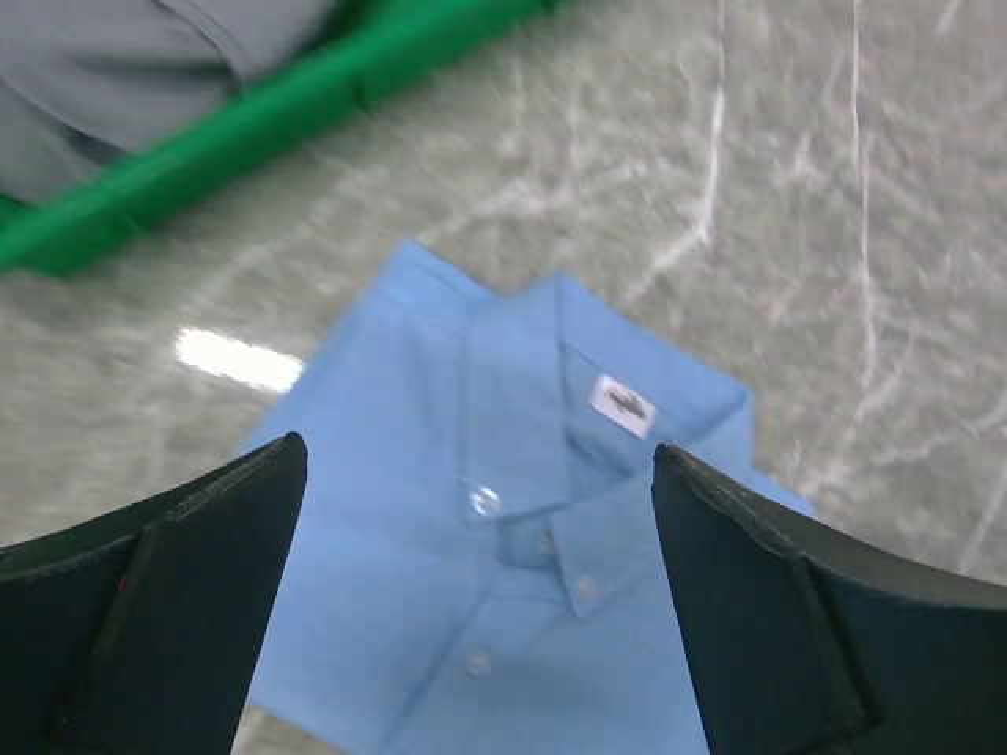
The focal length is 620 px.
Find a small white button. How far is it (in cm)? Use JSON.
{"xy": [483, 499], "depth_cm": 30.6}
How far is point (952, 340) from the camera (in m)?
0.39
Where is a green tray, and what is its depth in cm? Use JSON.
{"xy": [386, 43], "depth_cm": 26.6}
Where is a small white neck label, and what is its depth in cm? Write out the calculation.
Location: (614, 400)
Opposite edges: (595, 389), (651, 424)
Apparent size = √((651 - 595)² + (424 - 389)²) = 66 px
Physical size ≈ 3.6 cm
Depth = focal length · physical size / apparent size = 620 · 3.6 / 66 = 33.8 cm
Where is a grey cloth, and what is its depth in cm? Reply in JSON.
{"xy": [103, 77], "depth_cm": 23.8}
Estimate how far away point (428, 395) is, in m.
0.31
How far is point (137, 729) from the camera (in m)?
0.08
